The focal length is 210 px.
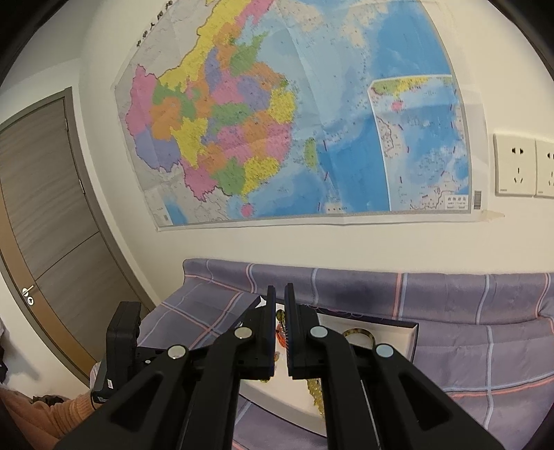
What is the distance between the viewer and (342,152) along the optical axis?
28.0cm

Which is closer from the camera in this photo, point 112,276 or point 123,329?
point 123,329

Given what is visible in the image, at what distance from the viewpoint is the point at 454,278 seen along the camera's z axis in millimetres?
257

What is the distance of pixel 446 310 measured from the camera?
0.875 feet

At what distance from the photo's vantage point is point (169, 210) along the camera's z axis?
0.624 meters

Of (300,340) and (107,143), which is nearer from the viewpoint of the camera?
(300,340)

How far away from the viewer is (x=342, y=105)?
24.1 centimetres

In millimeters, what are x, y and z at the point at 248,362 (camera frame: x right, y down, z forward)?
(-11, 44, 66)

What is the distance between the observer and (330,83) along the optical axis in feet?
0.756

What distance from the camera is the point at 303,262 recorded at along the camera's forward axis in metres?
0.432

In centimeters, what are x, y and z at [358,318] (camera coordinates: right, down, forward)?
(12.5, 12.3, 29.6)

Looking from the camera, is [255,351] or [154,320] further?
[154,320]

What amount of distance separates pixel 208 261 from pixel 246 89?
1.540 feet

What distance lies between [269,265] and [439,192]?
0.374 m

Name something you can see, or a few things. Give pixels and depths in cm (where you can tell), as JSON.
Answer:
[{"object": "door", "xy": [41, 225]}, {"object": "wall map", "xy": [277, 121], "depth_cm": 30.0}]

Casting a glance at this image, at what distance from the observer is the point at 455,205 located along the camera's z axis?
22.4 cm

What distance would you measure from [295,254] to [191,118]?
0.374m

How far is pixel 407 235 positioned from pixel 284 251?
0.248 metres
